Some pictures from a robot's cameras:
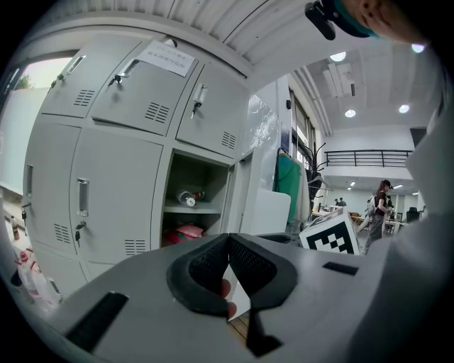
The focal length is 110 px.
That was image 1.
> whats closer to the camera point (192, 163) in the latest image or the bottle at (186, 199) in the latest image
the bottle at (186, 199) in the latest image
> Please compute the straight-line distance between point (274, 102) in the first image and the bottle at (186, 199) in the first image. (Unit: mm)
1991 millimeters
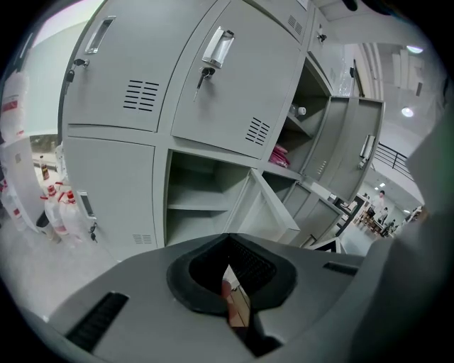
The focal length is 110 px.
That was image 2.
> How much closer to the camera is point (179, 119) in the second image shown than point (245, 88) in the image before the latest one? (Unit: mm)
308 millimeters
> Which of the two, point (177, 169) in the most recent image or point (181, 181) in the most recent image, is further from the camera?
point (177, 169) in the most recent image
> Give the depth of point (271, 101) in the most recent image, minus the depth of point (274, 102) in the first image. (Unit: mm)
-1237 millimeters
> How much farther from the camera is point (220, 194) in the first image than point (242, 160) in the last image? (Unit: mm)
274 millimeters
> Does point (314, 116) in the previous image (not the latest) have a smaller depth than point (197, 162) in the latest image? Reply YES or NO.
NO
